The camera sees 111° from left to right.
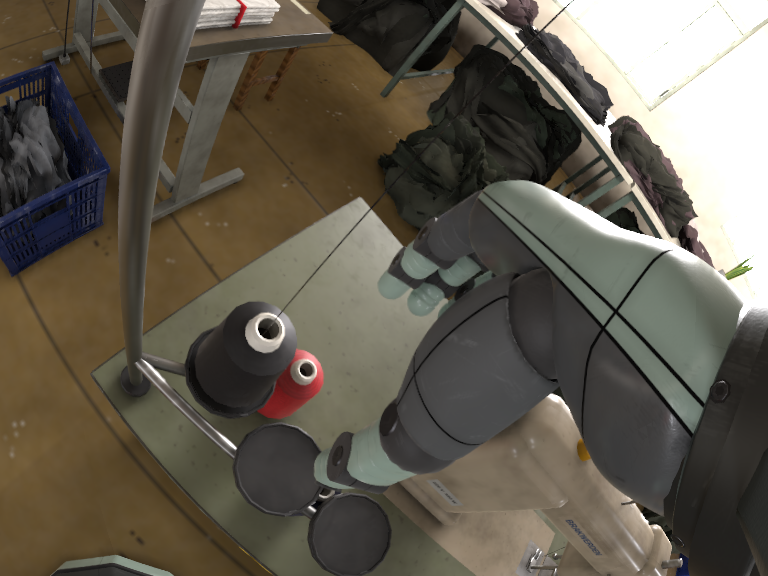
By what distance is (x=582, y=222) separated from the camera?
0.090 metres

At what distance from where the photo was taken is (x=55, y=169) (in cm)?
88.7

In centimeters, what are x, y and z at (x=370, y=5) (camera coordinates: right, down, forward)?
(-9.5, -198.1, 230.1)

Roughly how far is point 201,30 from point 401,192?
4.360 feet

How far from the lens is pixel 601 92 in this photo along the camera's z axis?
2219 mm

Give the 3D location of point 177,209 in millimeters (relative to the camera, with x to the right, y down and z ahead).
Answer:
(-766, -291, 1319)

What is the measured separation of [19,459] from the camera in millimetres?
699

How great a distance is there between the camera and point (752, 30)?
195.2cm

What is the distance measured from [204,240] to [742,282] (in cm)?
494.3

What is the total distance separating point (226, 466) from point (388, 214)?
64.62 inches

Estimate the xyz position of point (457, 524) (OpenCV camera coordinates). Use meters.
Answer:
(0.117, 0.377, 0.550)

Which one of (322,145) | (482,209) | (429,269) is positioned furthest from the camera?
(322,145)

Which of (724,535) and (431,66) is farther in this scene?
(431,66)

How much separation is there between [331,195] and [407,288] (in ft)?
5.341

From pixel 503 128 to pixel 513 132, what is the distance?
2.70 inches

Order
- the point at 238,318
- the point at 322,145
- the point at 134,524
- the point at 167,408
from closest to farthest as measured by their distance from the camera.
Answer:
the point at 238,318, the point at 167,408, the point at 134,524, the point at 322,145

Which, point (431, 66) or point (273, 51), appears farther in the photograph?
point (431, 66)

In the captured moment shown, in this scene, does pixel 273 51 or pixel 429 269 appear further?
pixel 273 51

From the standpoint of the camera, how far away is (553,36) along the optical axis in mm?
2081

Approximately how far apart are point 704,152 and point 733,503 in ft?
14.424

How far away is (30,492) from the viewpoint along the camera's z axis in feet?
2.229

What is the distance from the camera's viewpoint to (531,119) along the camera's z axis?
87.76 inches

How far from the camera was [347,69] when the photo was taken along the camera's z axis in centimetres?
236.5
